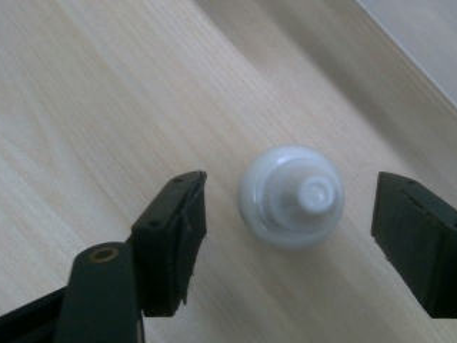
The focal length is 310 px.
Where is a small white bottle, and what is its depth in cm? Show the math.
Pixel: (292, 185)
Edges: (239, 197), (343, 197)
Size in pixels = 343 - 239 = 104 px
Actual size ≈ 4.6 cm
Depth = focal length × actual size / size in pixels = 310 × 4.6 / 104 = 13.7 cm
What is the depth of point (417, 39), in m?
0.14
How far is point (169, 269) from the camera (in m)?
0.07
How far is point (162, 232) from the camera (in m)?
0.07
